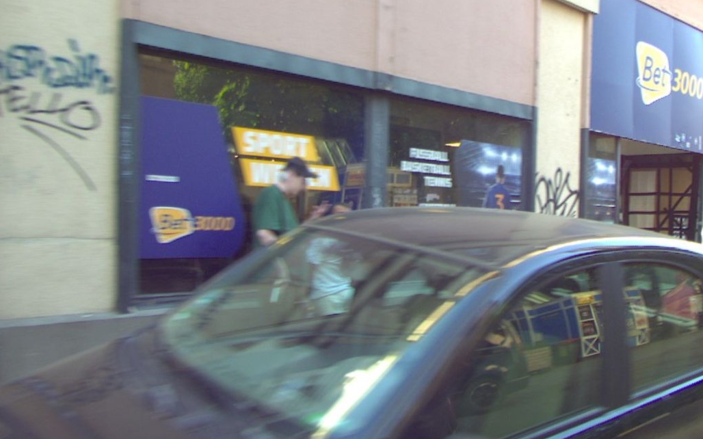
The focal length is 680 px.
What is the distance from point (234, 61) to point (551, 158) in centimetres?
430

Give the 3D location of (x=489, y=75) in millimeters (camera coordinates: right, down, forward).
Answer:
(1463, -1459, 7145)

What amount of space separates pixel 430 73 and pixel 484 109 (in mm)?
939

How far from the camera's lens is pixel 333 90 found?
659 cm

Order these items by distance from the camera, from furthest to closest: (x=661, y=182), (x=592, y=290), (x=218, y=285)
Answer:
1. (x=661, y=182)
2. (x=592, y=290)
3. (x=218, y=285)

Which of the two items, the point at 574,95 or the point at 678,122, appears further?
the point at 678,122

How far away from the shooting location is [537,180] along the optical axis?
770 cm

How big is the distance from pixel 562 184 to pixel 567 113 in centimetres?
83

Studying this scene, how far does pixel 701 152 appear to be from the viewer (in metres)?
10.9

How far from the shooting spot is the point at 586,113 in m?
8.36

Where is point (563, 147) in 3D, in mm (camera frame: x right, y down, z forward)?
(2562, -839, 8123)

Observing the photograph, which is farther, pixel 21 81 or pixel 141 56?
pixel 141 56

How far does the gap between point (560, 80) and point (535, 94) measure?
639 mm

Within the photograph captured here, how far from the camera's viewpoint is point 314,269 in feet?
7.65

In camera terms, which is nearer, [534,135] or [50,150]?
[50,150]

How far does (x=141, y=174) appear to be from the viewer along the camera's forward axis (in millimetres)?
4802

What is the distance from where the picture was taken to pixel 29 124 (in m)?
4.38

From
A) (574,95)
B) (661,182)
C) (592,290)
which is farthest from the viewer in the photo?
(661,182)

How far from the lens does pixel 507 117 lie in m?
7.58

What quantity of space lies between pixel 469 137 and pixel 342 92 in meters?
2.47

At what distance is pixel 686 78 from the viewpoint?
10.1 meters

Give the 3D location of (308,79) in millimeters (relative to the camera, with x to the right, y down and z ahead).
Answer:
(-358, -1128, 5716)

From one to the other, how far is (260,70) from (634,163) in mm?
8495
